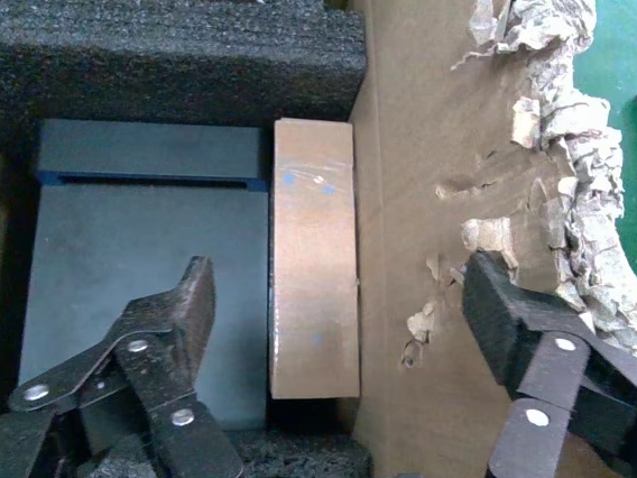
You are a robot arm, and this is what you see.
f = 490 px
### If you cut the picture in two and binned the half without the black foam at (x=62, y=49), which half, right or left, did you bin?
right

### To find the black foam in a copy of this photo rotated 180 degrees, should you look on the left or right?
right

